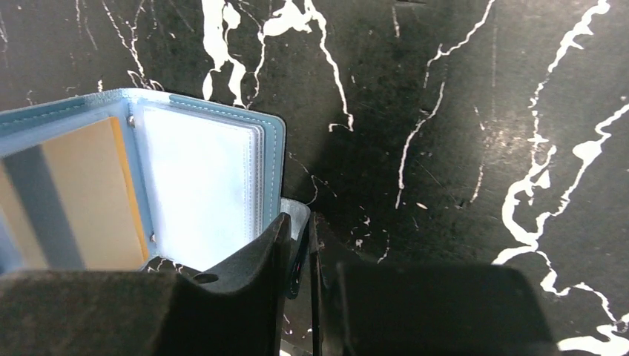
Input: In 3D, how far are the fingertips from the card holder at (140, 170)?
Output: about 0.088 meters
